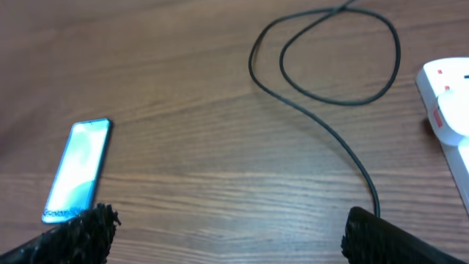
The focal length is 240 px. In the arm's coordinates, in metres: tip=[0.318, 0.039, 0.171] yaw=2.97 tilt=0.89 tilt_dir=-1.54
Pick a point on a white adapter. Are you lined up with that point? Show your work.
White adapter: pixel (443, 74)
Where the gripper would land, going straight down: (272, 233)
Gap right in the image ≈ 0.196 m
Gap up in the image ≈ 0.157 m
Image right, in the arm's axes = (cos(yaw), sin(yaw)) = (cos(2.97), sin(2.97)) = (-0.985, 0.171)
Image up, in the arm's axes = (-sin(yaw), cos(yaw)) = (-0.171, -0.985)
Move = gap right × image right + gap up × image up = 0.196 × (-0.985, 0.171) + 0.157 × (-0.171, -0.985) = (-0.220, -0.121) m
New position = tip + move = (0.318, 0.039) + (-0.220, -0.121) = (0.098, -0.082) m
Length of the move = √((-0.220)² + (-0.121)²) = 0.251 m
Lined up (within 0.02 m)? 0.251 ≥ 0.02, so no
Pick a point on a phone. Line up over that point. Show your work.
Phone: pixel (78, 171)
Where the gripper would land, going straight down: (272, 233)
Gap right in the image ≈ -0.278 m
Gap up in the image ≈ 0.084 m
Image right, in the arm's axes = (cos(yaw), sin(yaw)) = (cos(2.97), sin(2.97)) = (-0.985, 0.171)
Image up, in the arm's axes = (-sin(yaw), cos(yaw)) = (-0.171, -0.985)
Move = gap right × image right + gap up × image up = -0.278 × (-0.985, 0.171) + 0.084 × (-0.171, -0.985) = (0.259, -0.130) m
New position = tip + move = (0.318, 0.039) + (0.259, -0.130) = (0.577, -0.091) m
Length of the move = √(0.259² + (-0.130)²) = 0.290 m
Lined up before moving (within 0.02 m)? 0.290 ≥ 0.02, so no
